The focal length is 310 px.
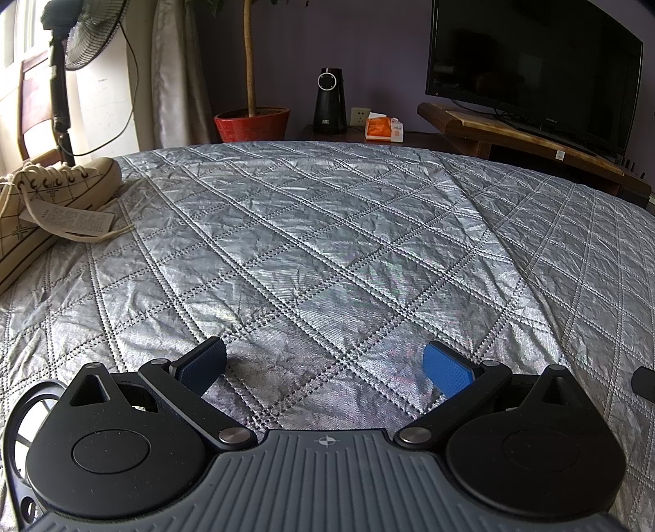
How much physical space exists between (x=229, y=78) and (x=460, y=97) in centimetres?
90.8

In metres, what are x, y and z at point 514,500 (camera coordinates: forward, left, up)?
(0.035, -0.033, -0.039)

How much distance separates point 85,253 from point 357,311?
0.836 ft

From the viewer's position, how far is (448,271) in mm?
217

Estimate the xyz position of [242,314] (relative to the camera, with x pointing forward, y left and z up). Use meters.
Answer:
(0.179, 0.051, -0.024)

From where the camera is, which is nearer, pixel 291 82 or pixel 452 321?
pixel 452 321

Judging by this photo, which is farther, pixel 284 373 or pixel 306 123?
pixel 306 123

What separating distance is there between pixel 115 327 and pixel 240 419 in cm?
10.8

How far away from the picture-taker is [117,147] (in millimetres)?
832

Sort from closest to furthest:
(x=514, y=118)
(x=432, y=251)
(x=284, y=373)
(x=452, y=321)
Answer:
(x=284, y=373) → (x=452, y=321) → (x=432, y=251) → (x=514, y=118)

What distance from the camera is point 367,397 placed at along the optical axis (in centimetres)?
13.8

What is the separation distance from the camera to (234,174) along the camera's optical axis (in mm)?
359

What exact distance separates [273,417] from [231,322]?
66 millimetres

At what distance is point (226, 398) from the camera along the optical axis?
13.5 cm

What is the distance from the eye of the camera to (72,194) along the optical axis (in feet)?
0.846

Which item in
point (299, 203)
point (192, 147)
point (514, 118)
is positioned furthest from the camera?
point (514, 118)

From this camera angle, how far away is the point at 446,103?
112.2 cm

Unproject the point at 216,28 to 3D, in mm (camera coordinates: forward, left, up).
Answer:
(895, 453, 1012)

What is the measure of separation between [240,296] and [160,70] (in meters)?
1.070

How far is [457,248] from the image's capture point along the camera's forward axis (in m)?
0.240

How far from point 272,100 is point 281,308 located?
1260mm

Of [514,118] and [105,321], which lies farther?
[514,118]

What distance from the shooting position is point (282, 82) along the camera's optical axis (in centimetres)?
111.3
